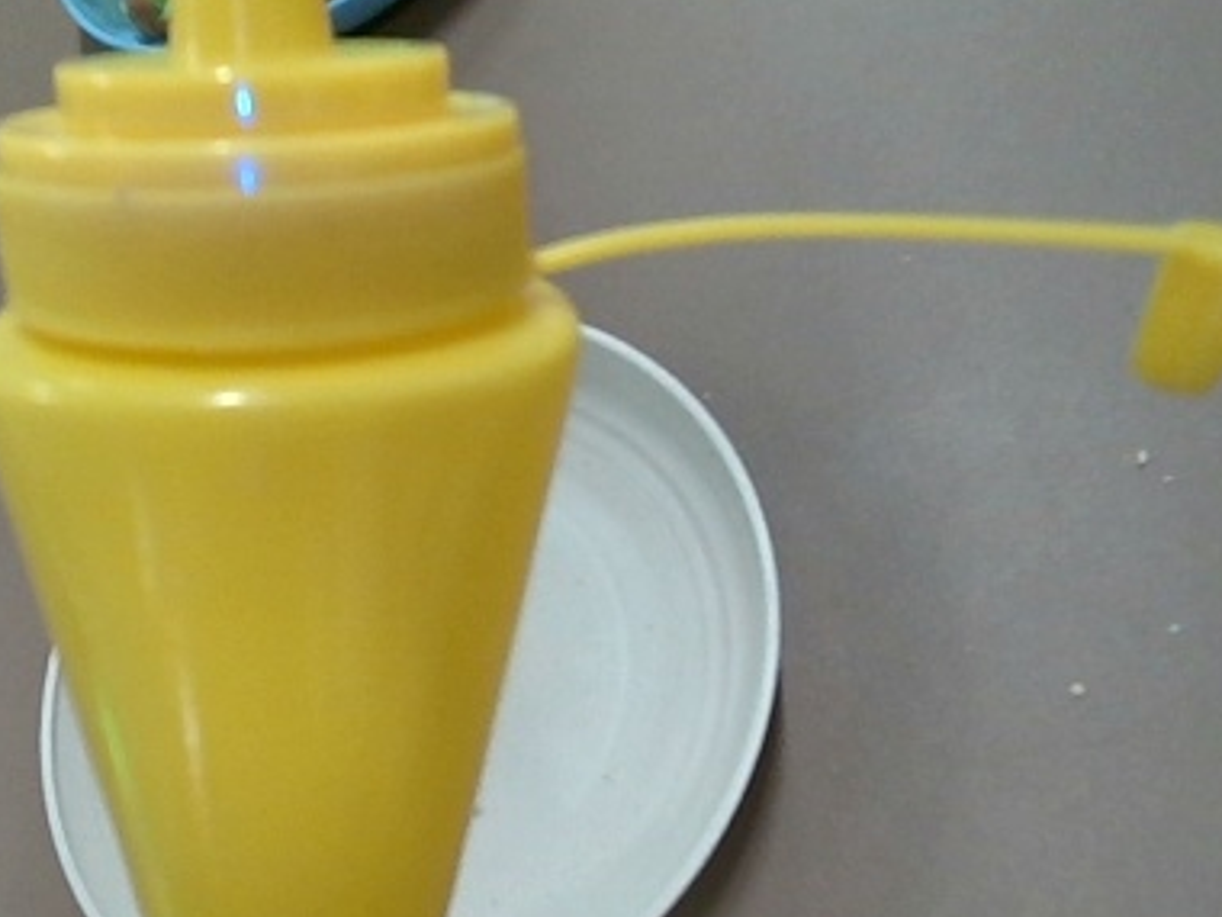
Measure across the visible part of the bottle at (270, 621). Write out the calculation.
Physical span: about 3.9 cm
Edge pixels: (69, 682), (534, 543)
Apparent span = sqrt((534 - 69)^2 + (682 - 543)^2) = 485 px
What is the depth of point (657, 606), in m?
0.306
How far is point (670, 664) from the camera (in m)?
0.299
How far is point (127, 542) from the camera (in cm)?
8.8
